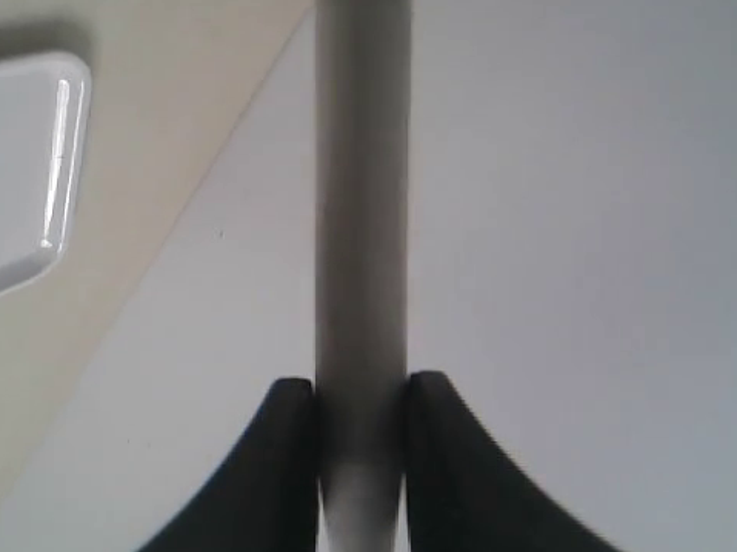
Tell me the distance between the spot at column 543, row 431 and the spot at column 703, row 97. (Unit: inches)
About 9 inches.
Looking at this photo, is the spot at column 543, row 431 or the spot at column 263, row 465 farther from where the picture was taken?
The spot at column 543, row 431.
Does the camera see the spot at column 659, row 269 from a shorter distance than the spot at column 453, row 403? Yes or no?
No.
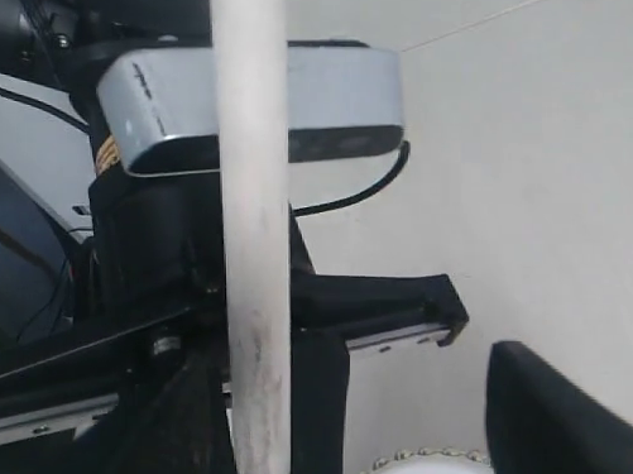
Tell me the distance between the spot at column 562, row 12 and the spot at column 455, row 379. (Unit: inches)
About 17 inches.
Looking at this photo, is the spot at column 513, row 12 or the spot at column 523, row 156 farther from where the picture was taken?
The spot at column 513, row 12.
Does the camera see the spot at column 130, row 441 from a shorter distance than the spot at column 562, row 12? Yes or no?
Yes.
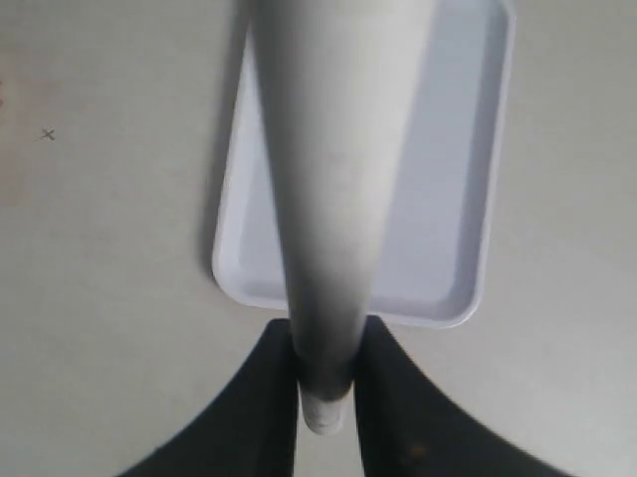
Tell me the distance between the spot at column 100, row 224 and the spot at column 92, row 368. (Unit: inches)
About 4 inches.
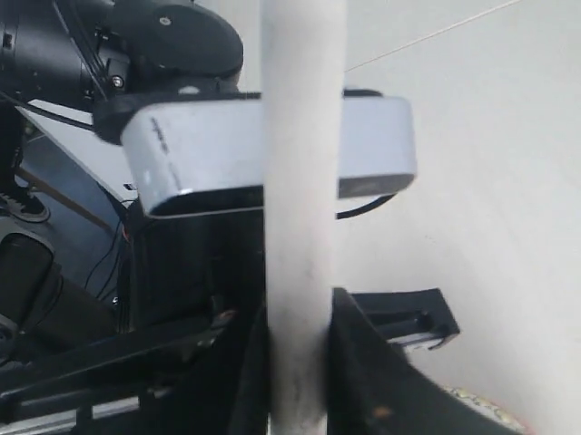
Tell me the distance between the spot at column 290, row 362 and the spot at column 167, row 156. (Unit: inches)
About 2 inches.
